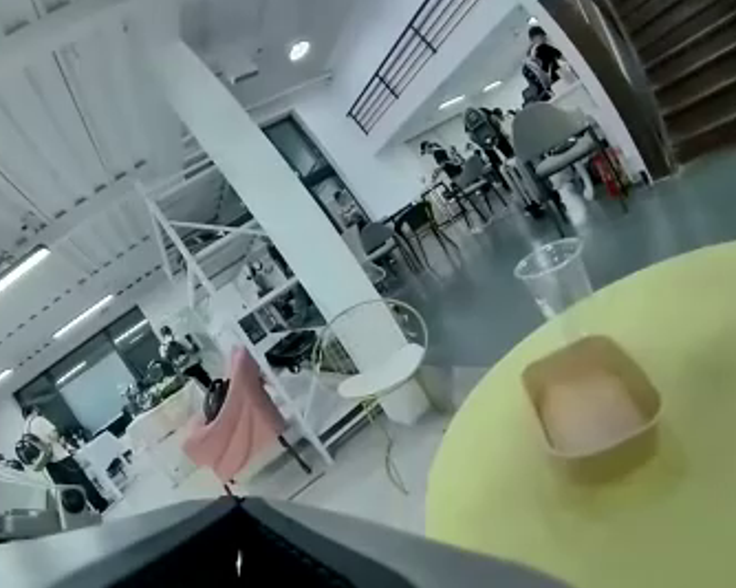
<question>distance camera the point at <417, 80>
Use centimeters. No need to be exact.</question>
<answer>Roughly 647 cm</answer>
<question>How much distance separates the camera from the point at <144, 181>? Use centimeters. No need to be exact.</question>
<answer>Roughly 270 cm</answer>
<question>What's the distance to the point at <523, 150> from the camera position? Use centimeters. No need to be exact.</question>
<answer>Roughly 205 cm</answer>
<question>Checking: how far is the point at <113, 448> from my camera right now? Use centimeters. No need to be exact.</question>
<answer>Roughly 316 cm</answer>
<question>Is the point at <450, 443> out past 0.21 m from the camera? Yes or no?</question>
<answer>Yes</answer>
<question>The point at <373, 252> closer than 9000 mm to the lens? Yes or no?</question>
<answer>Yes</answer>
